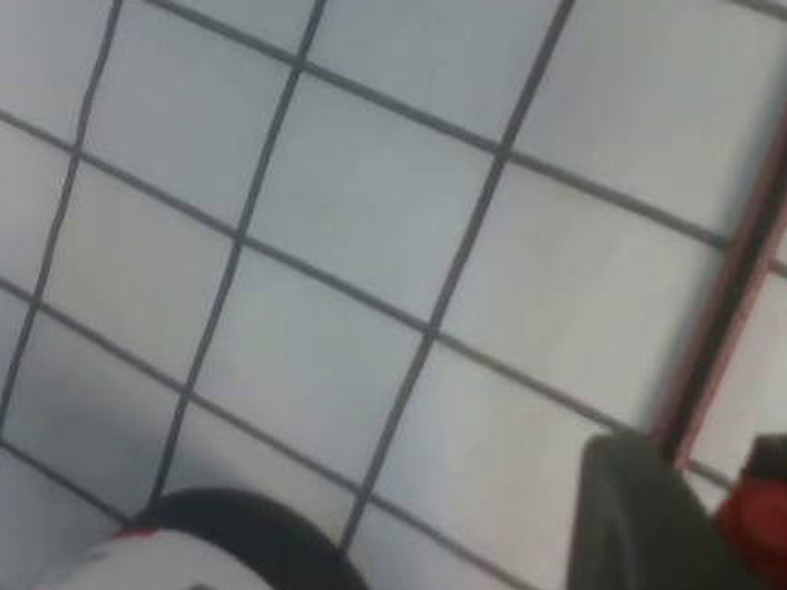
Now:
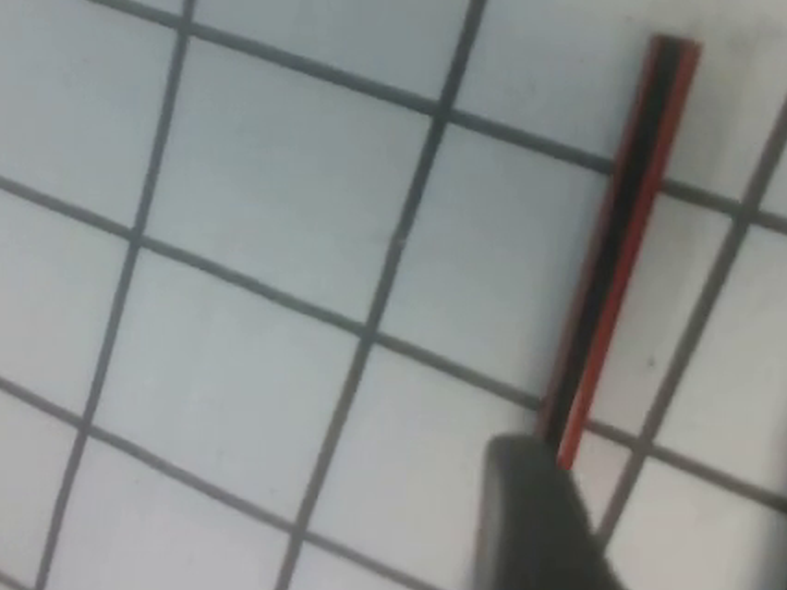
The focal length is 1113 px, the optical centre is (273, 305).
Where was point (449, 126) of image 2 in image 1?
out of view
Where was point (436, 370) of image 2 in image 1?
out of view
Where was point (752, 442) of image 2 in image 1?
out of view
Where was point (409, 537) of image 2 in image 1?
[614, 136]
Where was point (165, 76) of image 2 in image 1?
out of view
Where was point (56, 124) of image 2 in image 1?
out of view
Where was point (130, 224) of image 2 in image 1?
out of view
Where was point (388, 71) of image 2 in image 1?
out of view
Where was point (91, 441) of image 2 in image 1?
[309, 70]
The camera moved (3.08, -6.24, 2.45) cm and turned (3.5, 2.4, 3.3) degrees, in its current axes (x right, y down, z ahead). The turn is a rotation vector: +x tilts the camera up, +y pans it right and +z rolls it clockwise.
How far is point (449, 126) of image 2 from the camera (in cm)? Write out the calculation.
Match in image 1: out of view, so can't triangulate
Depth by eye ≈ 17.8 cm
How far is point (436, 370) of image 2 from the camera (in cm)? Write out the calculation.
Match in image 1: out of view, so can't triangulate
Depth by eye ≈ 18.6 cm
